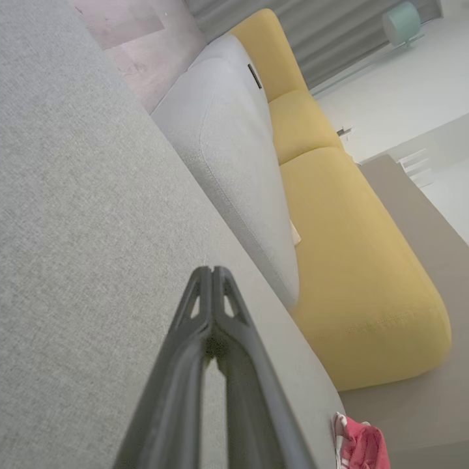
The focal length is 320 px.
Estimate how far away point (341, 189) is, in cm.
127.9
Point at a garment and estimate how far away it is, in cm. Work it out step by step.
Pixel: (363, 445)
Opposite edges: (333, 440), (384, 440)
Apparent size = 384 − 333 = 51 px
Real size ≈ 7.2 cm
Depth = focal length × real size ÷ apparent size = 320 × 7.2 ÷ 51 = 45.2 cm
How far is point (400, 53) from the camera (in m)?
2.833
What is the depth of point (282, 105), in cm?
240.9
